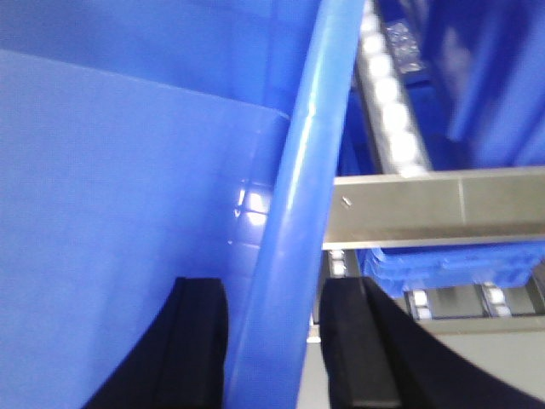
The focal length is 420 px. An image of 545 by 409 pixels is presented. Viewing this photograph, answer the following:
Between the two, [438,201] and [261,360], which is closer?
[261,360]

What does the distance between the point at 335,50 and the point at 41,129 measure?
0.23m

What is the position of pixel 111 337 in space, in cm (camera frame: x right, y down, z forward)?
(-9.2, 8.6, 24.4)

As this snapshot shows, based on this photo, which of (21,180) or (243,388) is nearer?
(243,388)

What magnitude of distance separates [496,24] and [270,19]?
14.3 centimetres

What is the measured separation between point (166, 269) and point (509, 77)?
24.7cm

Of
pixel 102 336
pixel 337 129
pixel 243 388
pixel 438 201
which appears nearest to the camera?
pixel 243 388

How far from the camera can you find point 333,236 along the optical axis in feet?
1.20

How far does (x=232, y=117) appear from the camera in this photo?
29.5 centimetres

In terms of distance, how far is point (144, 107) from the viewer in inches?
11.51

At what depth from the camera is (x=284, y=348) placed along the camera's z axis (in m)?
0.11

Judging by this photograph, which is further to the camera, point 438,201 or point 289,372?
point 438,201

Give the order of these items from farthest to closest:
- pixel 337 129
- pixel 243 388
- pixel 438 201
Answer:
pixel 438 201, pixel 337 129, pixel 243 388

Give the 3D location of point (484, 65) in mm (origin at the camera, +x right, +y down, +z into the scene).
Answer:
(145, -85, 286)

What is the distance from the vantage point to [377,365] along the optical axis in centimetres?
7.9

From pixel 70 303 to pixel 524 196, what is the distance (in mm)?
335

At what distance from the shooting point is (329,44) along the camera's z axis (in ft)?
0.58

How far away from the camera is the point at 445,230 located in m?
0.35

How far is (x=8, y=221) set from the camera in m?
0.27

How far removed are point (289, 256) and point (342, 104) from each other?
0.226 feet

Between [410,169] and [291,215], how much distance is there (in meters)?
0.25

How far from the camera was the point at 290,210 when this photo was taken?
0.13m

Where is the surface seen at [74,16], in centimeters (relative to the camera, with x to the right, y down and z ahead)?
(-14.1, -12.5, 30.2)
